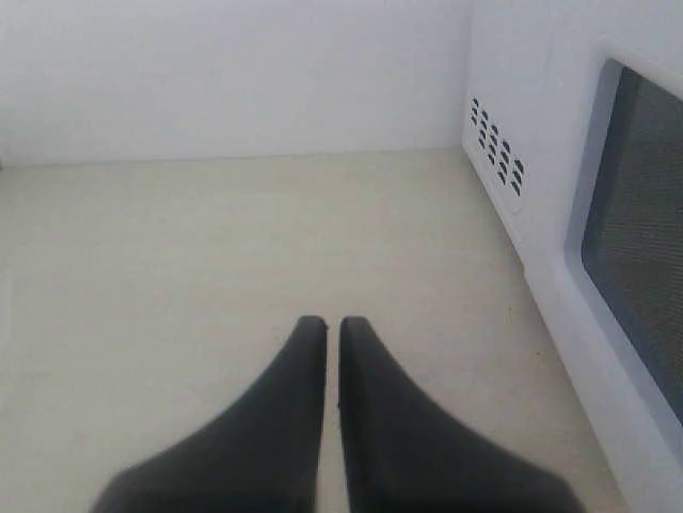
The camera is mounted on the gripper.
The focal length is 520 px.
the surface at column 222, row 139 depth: 26in.
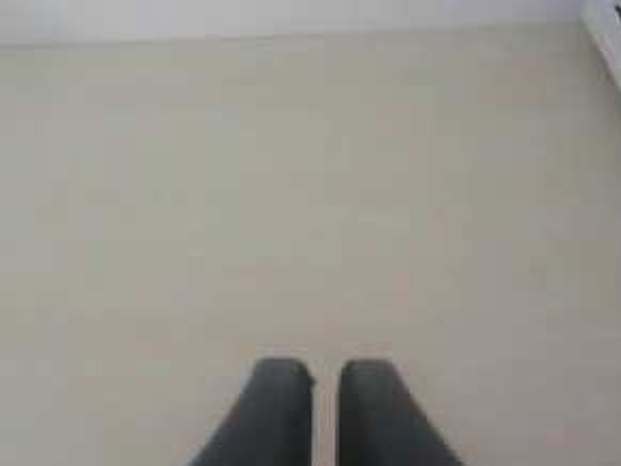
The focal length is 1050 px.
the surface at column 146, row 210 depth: 20in.
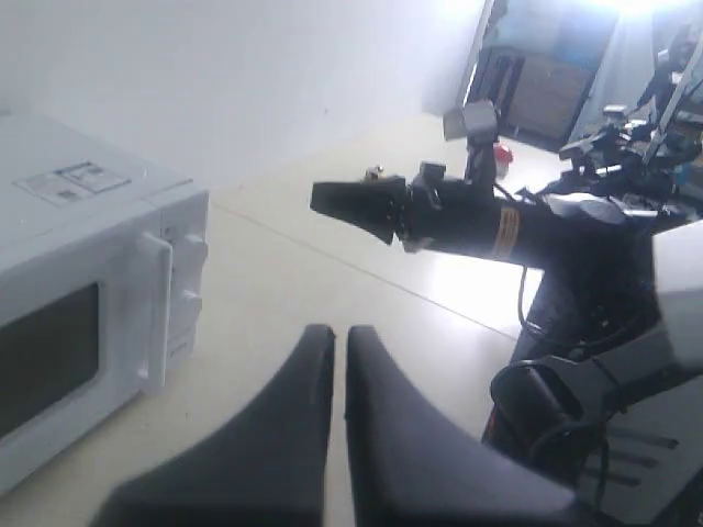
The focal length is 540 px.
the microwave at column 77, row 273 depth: 19in.
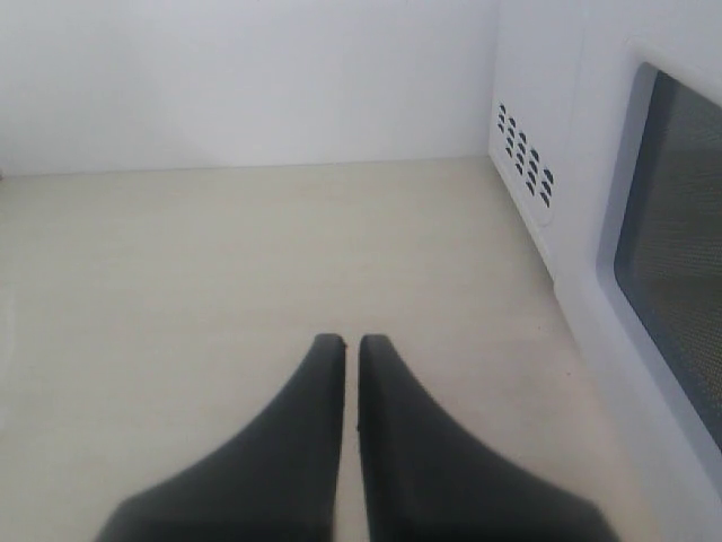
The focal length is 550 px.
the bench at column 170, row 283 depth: 19in.
